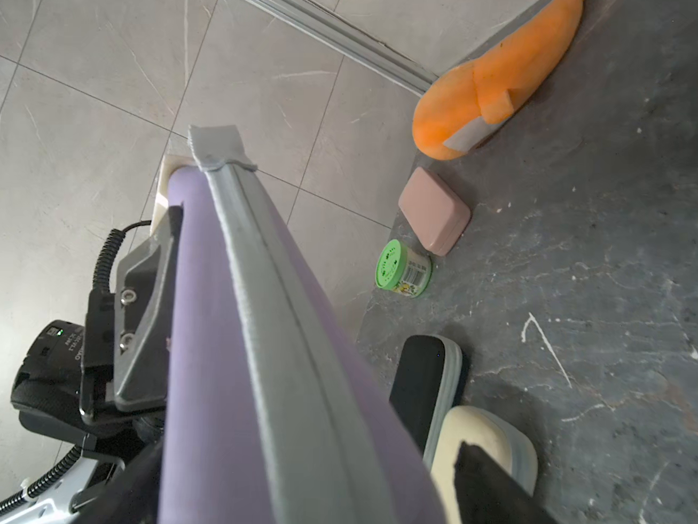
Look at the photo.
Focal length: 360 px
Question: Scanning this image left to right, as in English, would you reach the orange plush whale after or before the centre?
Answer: after

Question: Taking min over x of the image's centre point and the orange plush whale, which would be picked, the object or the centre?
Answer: the centre

